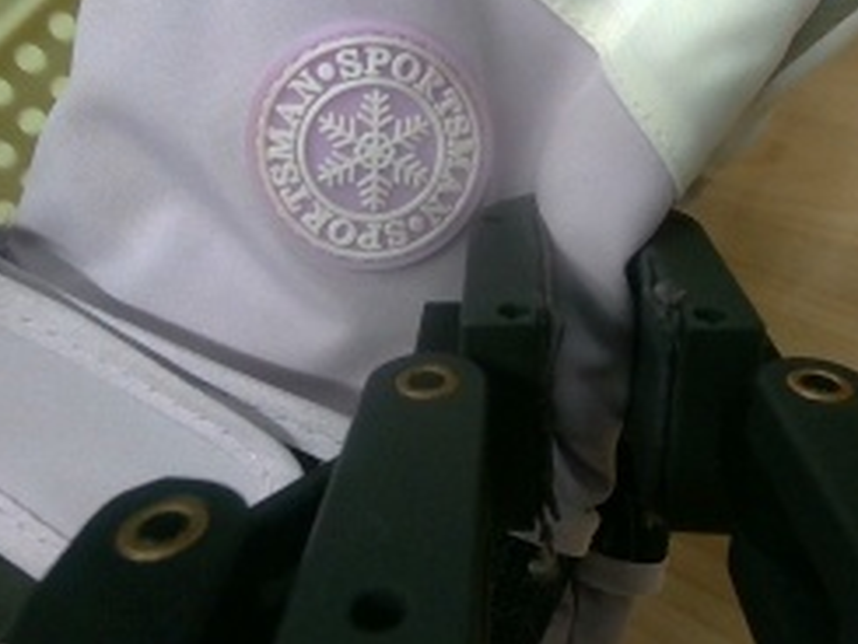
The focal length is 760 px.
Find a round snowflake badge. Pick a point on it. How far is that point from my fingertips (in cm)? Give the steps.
Where the fingertips would meet: at (563, 274), depth ≈ 11.2 cm
Round snowflake badge: at (365, 138), depth ≈ 9.0 cm
Forward = object depth - fingertip depth = 9.0 - 11.2 = -2.2 cm
Right of the fingertips ≈ -2.5 cm
Down from the fingertips ≈ -1.7 cm
Straight-line distance = √(forward² + right² + down²) = √((-2.2)² + (-2.5)² + (-1.7)²) = 3.7 cm
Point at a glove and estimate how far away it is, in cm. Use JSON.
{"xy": [439, 12], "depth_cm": 8.9}
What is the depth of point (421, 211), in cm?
9.3
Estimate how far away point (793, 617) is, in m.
0.066
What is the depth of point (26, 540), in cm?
8.4
